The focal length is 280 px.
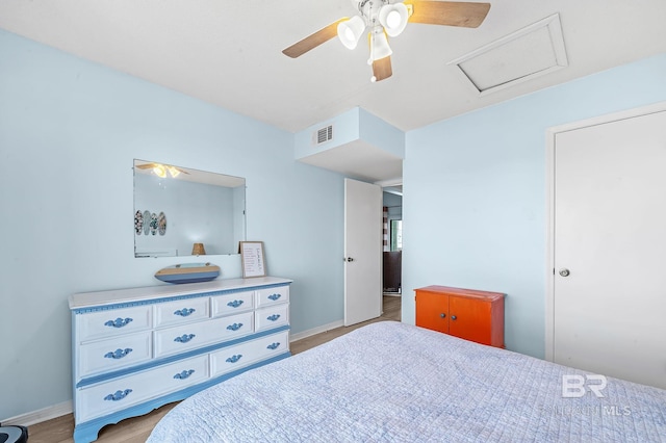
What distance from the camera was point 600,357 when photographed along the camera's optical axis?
211 centimetres

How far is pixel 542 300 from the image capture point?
7.78 ft

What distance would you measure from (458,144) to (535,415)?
258 centimetres

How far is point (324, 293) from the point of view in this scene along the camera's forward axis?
3.65m

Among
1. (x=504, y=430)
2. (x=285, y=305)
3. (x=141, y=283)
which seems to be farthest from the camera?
(x=285, y=305)

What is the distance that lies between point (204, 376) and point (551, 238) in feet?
9.70

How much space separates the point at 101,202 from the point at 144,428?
5.13 feet

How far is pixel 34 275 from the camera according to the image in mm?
1822

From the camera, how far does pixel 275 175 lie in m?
3.21

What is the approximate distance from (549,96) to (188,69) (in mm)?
2940

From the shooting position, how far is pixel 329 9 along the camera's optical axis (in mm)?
1576

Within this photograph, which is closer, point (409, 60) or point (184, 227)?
point (409, 60)

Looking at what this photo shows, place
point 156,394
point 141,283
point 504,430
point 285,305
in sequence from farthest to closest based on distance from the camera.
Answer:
point 285,305
point 141,283
point 156,394
point 504,430

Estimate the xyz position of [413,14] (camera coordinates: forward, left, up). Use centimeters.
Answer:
(124, -35, 91)

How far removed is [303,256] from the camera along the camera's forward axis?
11.3 feet

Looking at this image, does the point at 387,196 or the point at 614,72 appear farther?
the point at 387,196

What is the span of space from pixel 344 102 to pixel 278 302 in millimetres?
1958

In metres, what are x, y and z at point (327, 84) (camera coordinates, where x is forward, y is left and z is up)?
(2.34, 0.05, 1.13)

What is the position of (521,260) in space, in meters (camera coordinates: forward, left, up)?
(2.49, -1.67, -0.34)

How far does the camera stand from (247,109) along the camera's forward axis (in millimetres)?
2797

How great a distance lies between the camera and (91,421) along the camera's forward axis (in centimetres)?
166

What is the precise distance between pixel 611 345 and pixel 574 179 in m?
1.27

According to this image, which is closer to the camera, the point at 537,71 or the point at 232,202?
the point at 537,71
